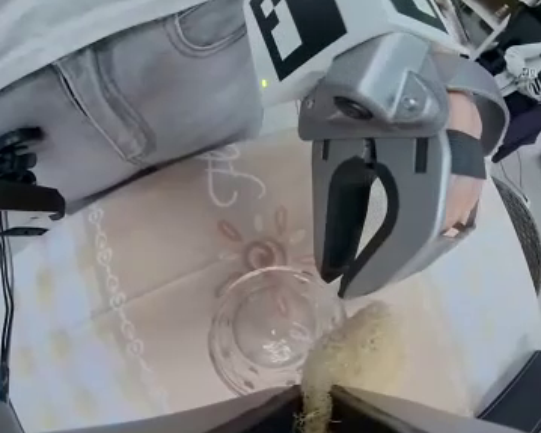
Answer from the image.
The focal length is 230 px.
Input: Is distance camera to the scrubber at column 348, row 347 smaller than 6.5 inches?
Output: yes
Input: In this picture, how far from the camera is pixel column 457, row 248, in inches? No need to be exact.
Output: 9 inches
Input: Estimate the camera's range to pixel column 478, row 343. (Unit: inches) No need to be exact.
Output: 7 inches
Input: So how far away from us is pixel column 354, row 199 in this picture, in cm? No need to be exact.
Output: 15 centimetres
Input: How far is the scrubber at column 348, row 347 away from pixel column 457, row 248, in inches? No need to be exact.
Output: 10 inches
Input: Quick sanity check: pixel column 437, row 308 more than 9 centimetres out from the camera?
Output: yes
